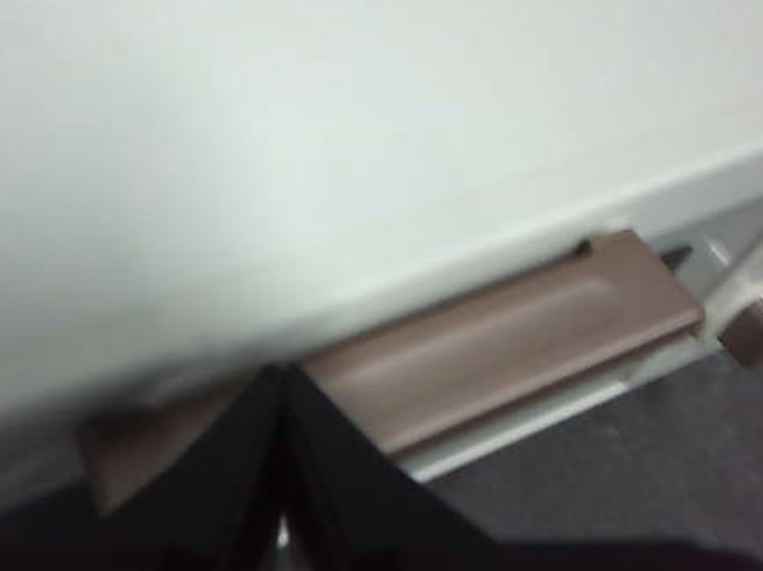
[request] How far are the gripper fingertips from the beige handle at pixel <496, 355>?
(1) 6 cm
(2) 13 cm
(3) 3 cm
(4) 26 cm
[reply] (1)
